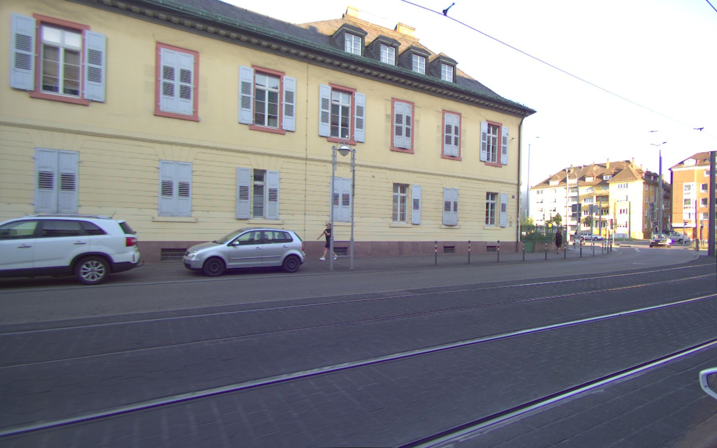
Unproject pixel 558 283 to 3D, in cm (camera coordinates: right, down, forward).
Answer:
(520, 144, 972)

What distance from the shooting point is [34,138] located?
1192 centimetres

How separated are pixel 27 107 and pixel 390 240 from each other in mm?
14874

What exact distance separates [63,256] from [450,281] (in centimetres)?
976

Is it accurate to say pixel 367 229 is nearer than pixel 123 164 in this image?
No

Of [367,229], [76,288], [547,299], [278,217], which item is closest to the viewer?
[547,299]

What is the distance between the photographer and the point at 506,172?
23524mm

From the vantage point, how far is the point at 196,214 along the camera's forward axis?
1439 cm

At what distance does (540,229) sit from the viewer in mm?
25602

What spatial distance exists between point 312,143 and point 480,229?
11.6m

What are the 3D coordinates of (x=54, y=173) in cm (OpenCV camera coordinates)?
(-1016, -170, 1217)

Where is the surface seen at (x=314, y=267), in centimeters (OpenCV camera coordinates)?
(-167, 139, 1316)

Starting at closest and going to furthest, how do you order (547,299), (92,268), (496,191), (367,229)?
(547,299)
(92,268)
(367,229)
(496,191)

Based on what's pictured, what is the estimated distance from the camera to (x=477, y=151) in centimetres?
2212

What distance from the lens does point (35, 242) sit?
883cm

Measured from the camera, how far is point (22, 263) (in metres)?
8.73

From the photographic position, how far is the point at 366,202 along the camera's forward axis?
1827cm

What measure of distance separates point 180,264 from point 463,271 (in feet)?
32.4

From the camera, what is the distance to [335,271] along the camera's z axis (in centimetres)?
1232

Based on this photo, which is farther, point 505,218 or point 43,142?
point 505,218

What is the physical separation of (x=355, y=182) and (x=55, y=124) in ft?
37.6

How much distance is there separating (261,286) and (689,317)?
27.7 ft

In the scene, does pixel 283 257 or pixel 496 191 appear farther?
pixel 496 191
